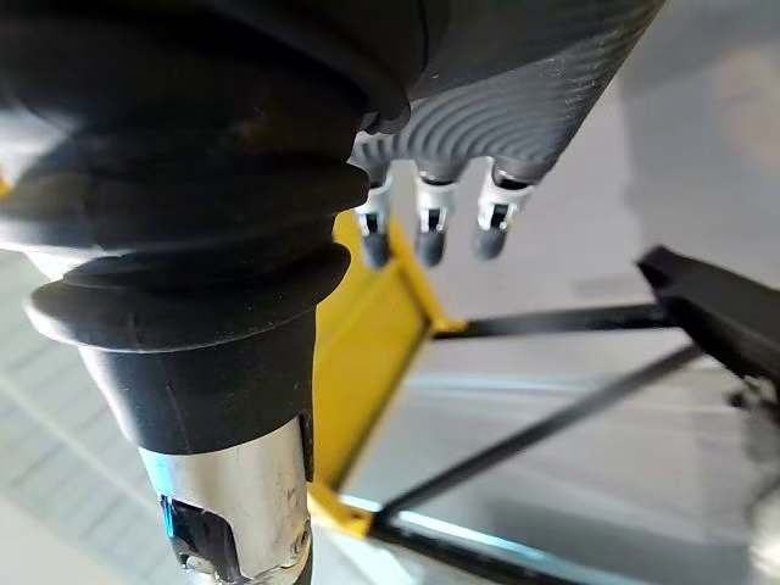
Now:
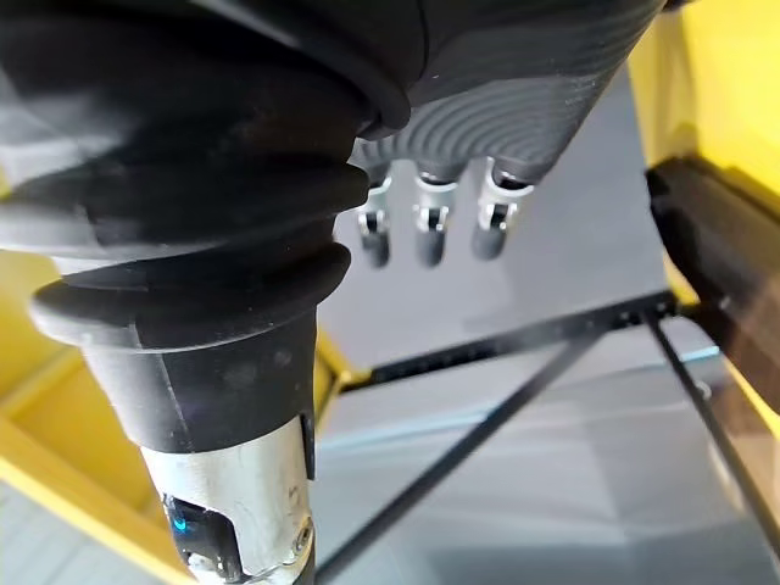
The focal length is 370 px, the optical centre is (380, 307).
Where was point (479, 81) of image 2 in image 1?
on the gripper
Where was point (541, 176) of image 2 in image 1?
on the gripper
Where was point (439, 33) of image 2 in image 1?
on the gripper
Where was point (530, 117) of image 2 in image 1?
on the gripper
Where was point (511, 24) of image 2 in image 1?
on the gripper
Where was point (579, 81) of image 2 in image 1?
on the gripper
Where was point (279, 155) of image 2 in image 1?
on the gripper
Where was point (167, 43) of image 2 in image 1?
on the gripper
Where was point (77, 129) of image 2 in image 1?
on the gripper
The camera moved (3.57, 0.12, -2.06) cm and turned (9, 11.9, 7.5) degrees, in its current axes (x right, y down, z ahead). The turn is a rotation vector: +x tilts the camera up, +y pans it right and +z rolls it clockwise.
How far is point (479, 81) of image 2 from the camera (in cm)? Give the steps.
In image 1: it moves with the camera, so can't triangulate
Depth ≈ 7.5 cm
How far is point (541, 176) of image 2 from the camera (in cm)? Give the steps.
In image 1: it moves with the camera, so can't triangulate
Depth ≈ 13.2 cm
